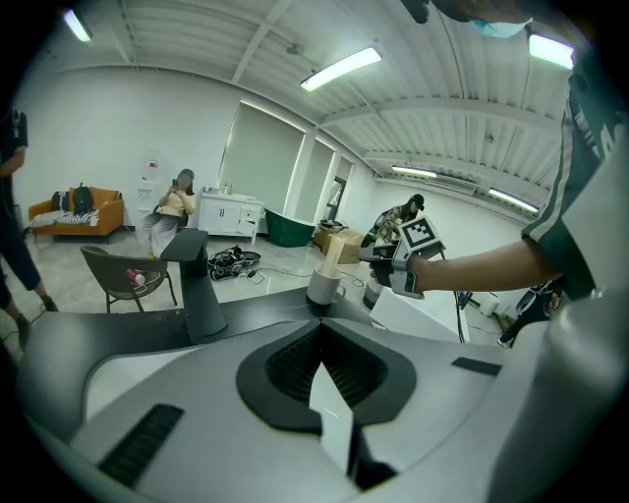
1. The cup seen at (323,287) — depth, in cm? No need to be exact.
39 cm
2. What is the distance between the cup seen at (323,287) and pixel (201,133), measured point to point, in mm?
3040 mm
